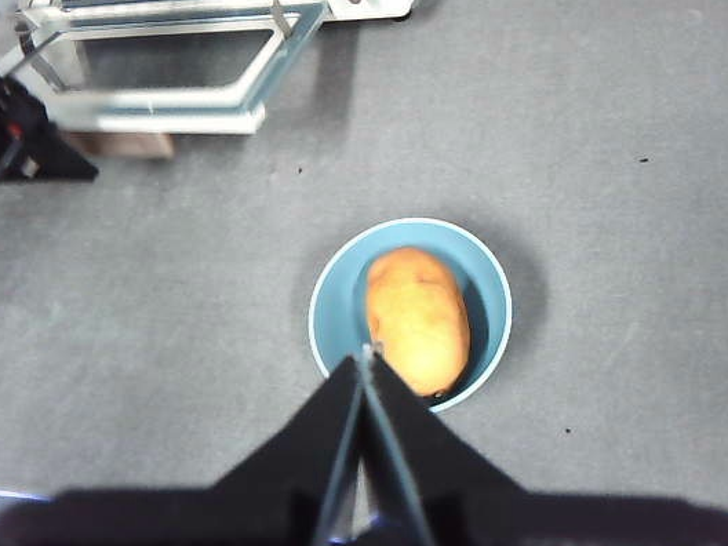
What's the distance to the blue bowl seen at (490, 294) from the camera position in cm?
37.1 cm
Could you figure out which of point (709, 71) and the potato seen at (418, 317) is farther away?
Point (709, 71)
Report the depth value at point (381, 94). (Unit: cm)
49.2 cm
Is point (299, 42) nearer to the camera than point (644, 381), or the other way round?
Point (644, 381)
